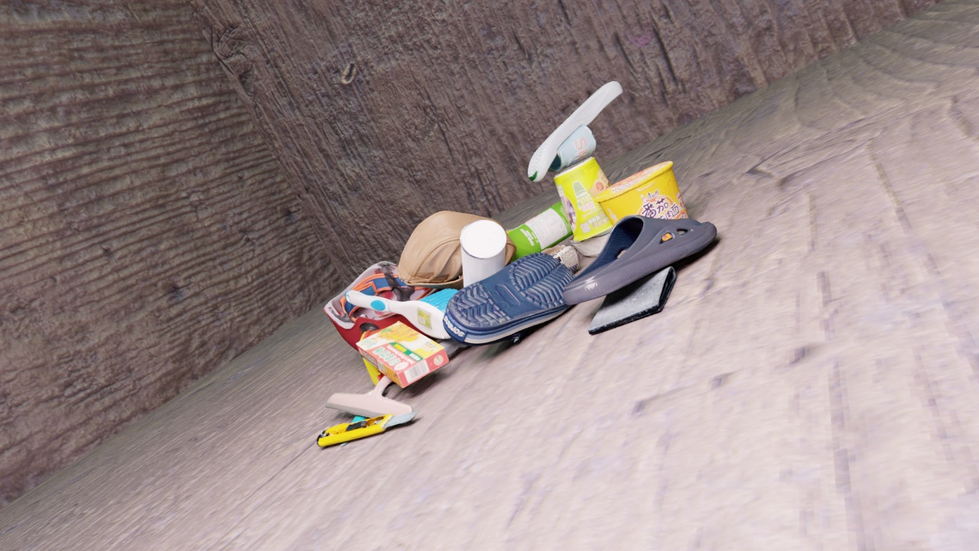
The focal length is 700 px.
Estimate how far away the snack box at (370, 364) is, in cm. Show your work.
Edges: (371, 323), (372, 384)
Actual span parallel to the image plane ≈ 9.9 cm
Apparent span = sqrt((372 - 371)^2 + (384 - 323)^2) = 61 px
Distance from the camera = focal length * actual span / apparent span = 700 * 9.9 / 61 = 113.6 cm
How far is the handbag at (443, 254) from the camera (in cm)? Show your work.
Edges: (402, 249), (515, 248)
Actual span parallel to the image plane ≈ 18.9 cm
Apparent span = sqrt((515 - 402)^2 + (249 - 248)^2) = 113 px
Distance from the camera = focal length * actual span / apparent span = 700 * 18.9 / 113 = 117.1 cm
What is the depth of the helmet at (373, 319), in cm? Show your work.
Edges: (357, 350), (430, 287)
Actual span parallel to the image plane ≈ 18.2 cm
Apparent span = sqrt((430 - 357)^2 + (350 - 287)^2) = 96 px
Distance from the camera = focal length * actual span / apparent span = 700 * 18.2 / 96 = 132.7 cm
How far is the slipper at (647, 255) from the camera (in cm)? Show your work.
Edges: (562, 294), (713, 224)
Actual span parallel to the image plane ≈ 22.1 cm
Apparent span = sqrt((713 - 562)^2 + (294 - 224)^2) = 166 px
Distance from the camera = focal length * actual span / apparent span = 700 * 22.1 / 166 = 93.2 cm
